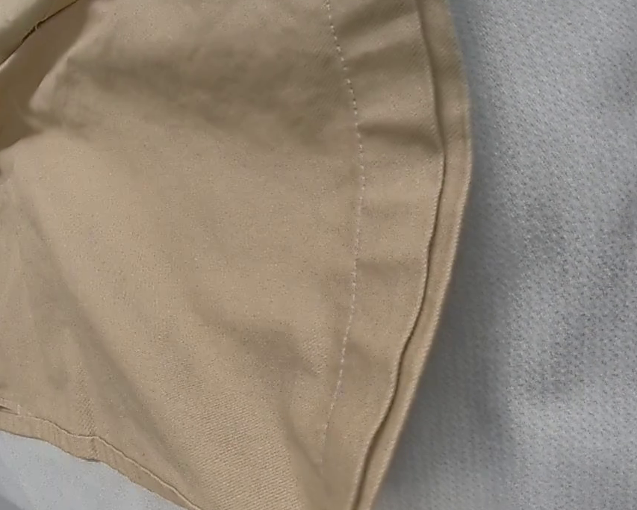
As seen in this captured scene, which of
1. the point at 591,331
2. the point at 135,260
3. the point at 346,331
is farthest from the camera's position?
the point at 135,260

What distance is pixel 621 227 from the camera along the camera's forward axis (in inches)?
2.92

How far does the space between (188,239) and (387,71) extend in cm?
7.9

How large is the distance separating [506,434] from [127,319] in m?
0.133

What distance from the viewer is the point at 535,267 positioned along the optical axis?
0.083 metres

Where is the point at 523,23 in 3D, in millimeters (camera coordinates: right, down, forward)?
(50, -60, 86)

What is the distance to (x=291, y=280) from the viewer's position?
107 millimetres

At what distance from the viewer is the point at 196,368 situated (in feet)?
0.398

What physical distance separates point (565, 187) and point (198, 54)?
0.362 feet

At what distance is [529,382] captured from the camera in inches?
3.20

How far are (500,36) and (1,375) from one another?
1.037 feet

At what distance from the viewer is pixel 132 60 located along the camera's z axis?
13.3 cm

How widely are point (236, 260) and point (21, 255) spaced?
16.5cm

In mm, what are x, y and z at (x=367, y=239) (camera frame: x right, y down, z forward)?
(12, -4, 98)

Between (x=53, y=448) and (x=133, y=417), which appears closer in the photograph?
(x=133, y=417)

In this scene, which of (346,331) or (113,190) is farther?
(113,190)

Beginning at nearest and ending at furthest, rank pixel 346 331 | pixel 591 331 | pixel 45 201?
pixel 591 331 < pixel 346 331 < pixel 45 201

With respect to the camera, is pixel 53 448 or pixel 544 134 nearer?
pixel 544 134

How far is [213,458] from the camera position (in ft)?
0.376

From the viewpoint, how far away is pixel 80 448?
6.45 inches

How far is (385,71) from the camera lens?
0.309 ft

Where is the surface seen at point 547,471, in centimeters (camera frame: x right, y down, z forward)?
(5.8, 5.1, 7.6)

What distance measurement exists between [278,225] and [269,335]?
0.031m
